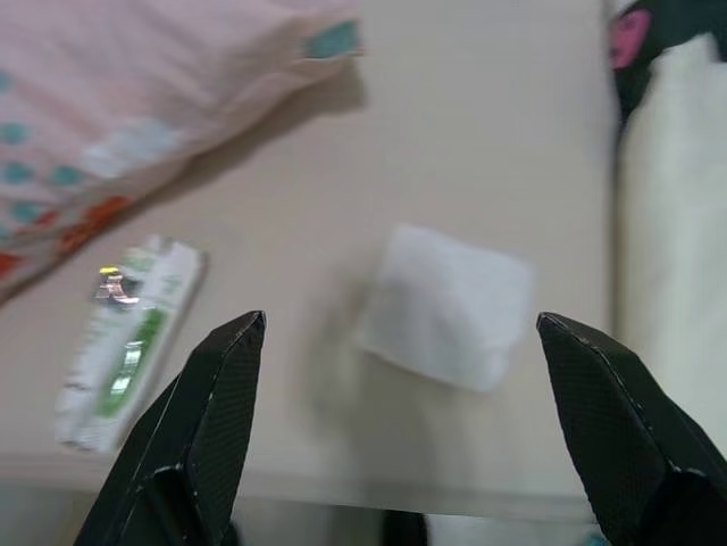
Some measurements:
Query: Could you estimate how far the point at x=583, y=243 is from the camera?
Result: It's roughly 31.7cm from the lens.
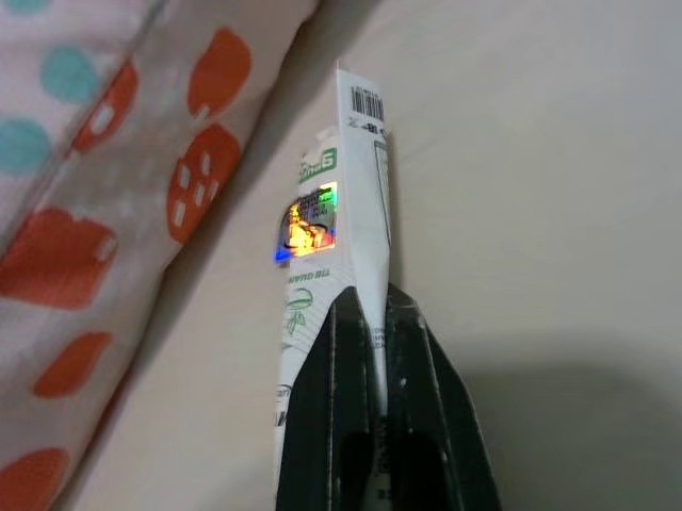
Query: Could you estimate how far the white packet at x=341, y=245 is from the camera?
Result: It's roughly 11.5cm from the lens.
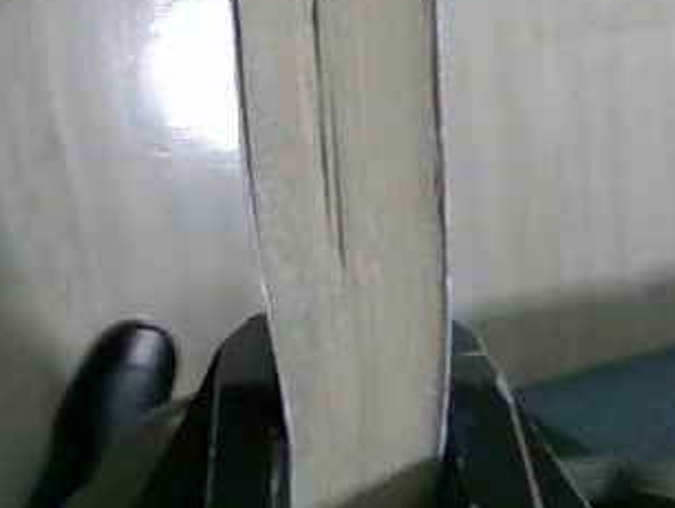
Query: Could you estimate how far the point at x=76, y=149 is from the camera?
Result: It's roughly 59.3cm from the lens.
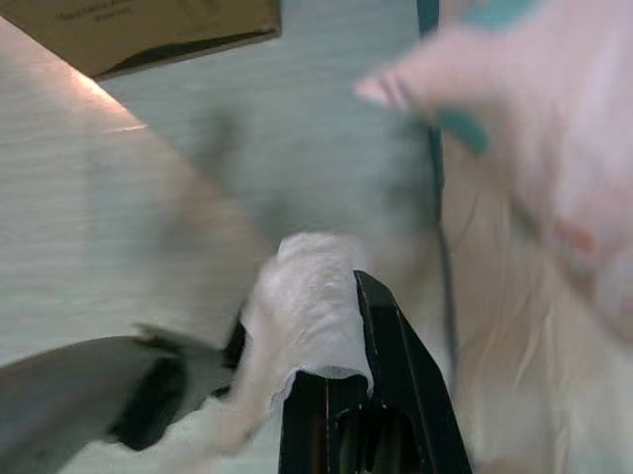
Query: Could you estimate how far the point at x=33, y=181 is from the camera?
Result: It's roughly 86.0cm from the lens.
